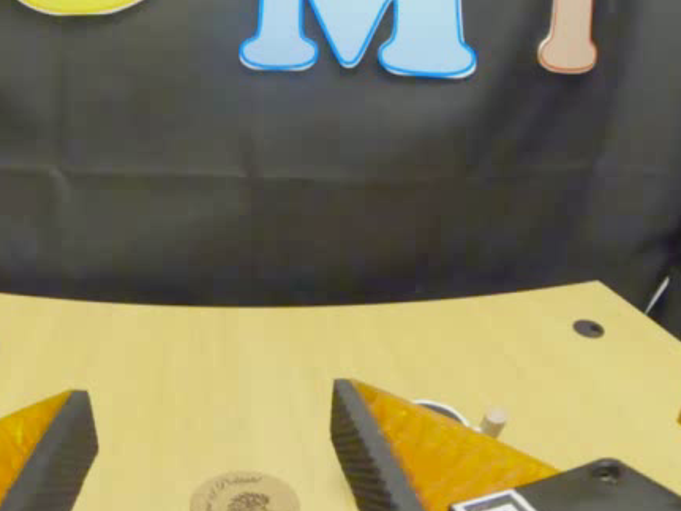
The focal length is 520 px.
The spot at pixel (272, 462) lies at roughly 44.4 centimetres from the camera.
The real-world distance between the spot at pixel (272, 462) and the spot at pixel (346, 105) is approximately 58.7 centimetres.
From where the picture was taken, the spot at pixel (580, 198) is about 89.8 centimetres away.
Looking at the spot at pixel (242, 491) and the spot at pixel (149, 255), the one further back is the spot at pixel (149, 255).
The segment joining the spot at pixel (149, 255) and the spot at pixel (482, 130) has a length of 61.2 centimetres.
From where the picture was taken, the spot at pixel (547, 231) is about 91.0 centimetres away.
